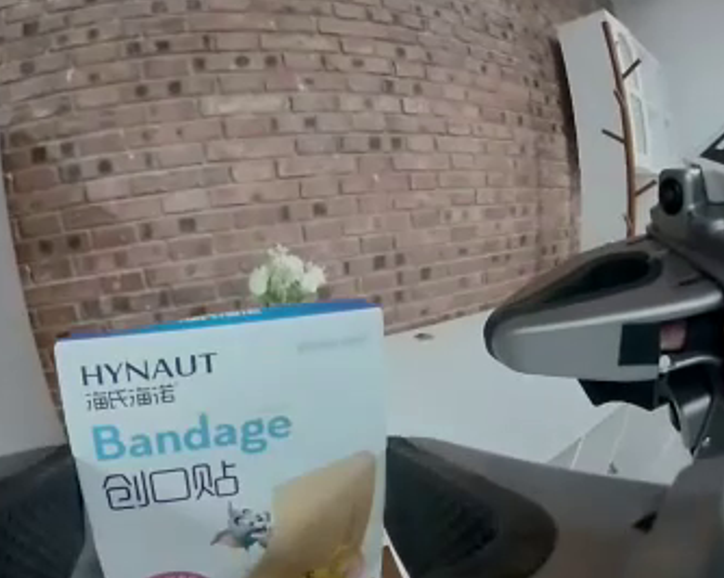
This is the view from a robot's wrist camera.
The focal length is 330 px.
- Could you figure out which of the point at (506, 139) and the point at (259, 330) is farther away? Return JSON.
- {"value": "point at (506, 139)"}
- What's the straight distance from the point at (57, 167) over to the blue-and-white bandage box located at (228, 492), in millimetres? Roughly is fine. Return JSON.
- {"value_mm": 871}
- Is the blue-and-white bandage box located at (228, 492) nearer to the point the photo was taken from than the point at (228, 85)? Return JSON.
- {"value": true}
